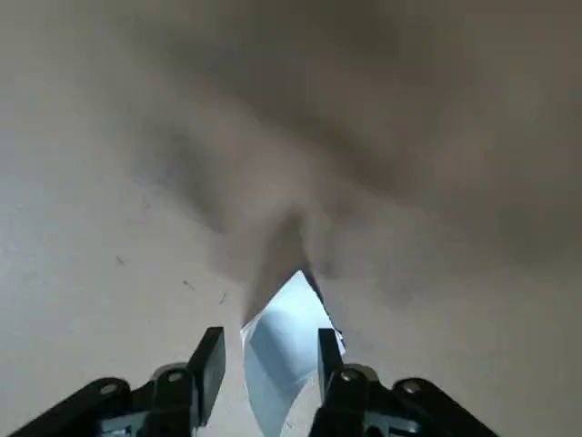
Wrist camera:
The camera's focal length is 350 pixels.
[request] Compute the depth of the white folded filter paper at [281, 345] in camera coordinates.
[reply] 18.6 centimetres
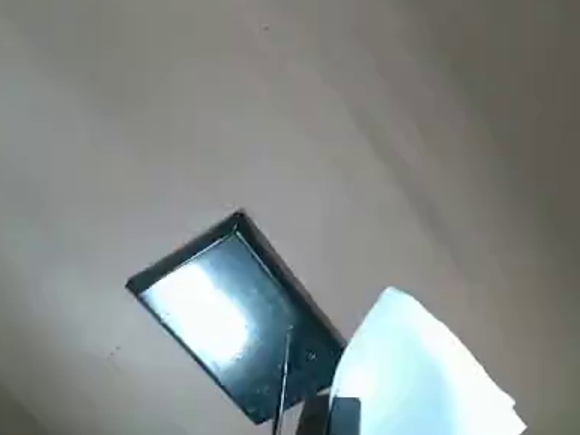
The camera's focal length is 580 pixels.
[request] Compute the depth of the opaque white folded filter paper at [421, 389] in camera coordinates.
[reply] 16.9 centimetres
